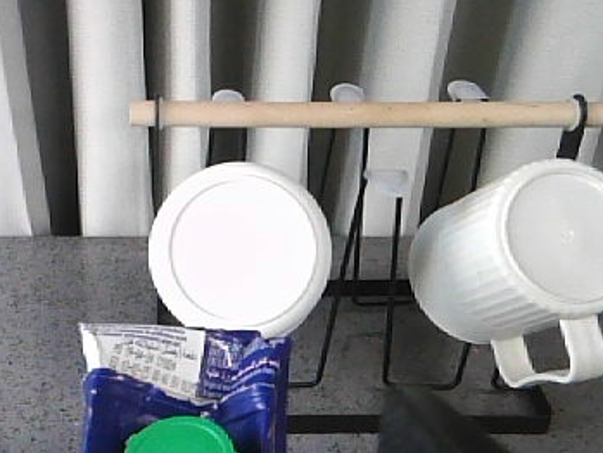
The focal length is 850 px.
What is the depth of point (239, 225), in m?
0.40
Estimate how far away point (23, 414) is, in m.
0.50
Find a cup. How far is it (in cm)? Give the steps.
Position in the image: (539, 248)
Endpoints: (489, 184), (589, 377)
Apparent size = sqrt((589 - 489)**2 + (377 - 184)**2) = 217 px
True size ~ 10.0 cm
Distance = focal length * true size / apparent size = 850 * 10.0 / 217 = 39.2 cm
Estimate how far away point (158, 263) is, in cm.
39.7
